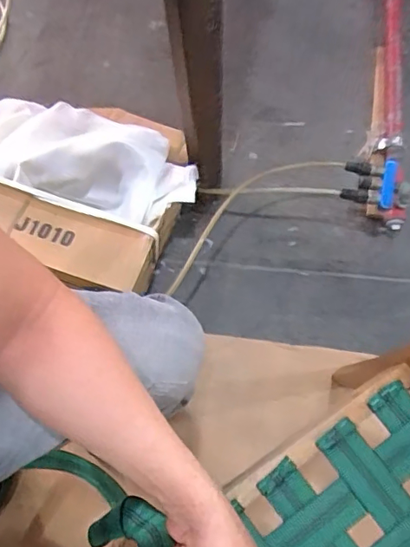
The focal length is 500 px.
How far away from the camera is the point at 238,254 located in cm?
110.2

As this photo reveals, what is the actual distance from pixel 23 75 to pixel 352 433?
1.130 m

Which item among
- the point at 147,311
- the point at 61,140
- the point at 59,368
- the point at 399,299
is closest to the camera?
the point at 59,368

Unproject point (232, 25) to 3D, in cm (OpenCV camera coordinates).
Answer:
(6.3, -62.9, 139.2)

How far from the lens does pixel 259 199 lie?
111.9cm

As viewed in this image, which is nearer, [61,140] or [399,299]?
[61,140]

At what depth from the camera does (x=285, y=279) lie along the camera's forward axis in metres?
1.090

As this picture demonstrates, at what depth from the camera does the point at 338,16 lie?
1369mm

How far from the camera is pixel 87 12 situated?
1356mm

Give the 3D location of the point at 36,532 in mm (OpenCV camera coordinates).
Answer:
(-316, 490, 873)

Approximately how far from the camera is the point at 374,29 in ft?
4.303

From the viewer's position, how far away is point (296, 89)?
4.275 ft

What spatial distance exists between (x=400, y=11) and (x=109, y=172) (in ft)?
2.787

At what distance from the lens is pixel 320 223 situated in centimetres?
113.5

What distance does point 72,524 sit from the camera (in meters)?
0.890

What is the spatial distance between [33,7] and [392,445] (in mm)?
1338

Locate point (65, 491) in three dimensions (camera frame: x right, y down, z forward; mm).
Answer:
(-272, 427, 918)

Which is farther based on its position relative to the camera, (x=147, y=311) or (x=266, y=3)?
(x=266, y=3)

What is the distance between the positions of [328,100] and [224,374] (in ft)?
2.316

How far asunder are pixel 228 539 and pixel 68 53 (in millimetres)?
1218

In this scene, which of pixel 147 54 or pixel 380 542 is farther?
pixel 147 54

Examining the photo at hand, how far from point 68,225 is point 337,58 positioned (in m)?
0.804

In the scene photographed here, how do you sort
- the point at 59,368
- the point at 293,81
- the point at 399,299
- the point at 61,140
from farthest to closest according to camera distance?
the point at 293,81 → the point at 399,299 → the point at 61,140 → the point at 59,368
